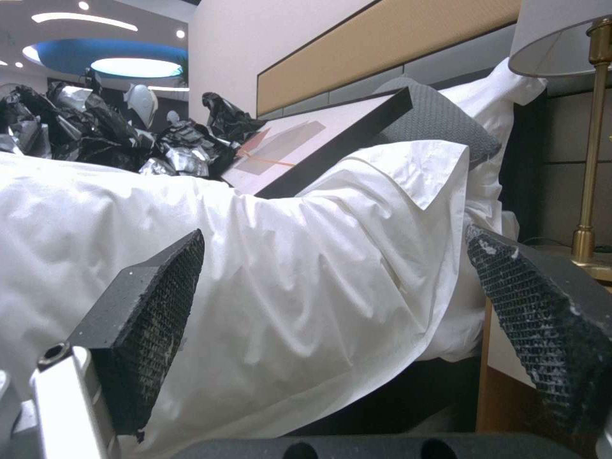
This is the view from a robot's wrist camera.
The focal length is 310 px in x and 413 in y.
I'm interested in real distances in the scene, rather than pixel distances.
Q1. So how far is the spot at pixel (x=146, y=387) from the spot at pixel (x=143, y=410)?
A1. 4 millimeters.

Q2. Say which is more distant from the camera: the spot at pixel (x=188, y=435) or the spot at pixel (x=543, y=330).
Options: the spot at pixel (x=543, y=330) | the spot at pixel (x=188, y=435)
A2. the spot at pixel (x=188, y=435)

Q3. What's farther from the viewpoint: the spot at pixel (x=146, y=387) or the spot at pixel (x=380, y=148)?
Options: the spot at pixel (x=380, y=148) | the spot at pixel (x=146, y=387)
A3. the spot at pixel (x=380, y=148)

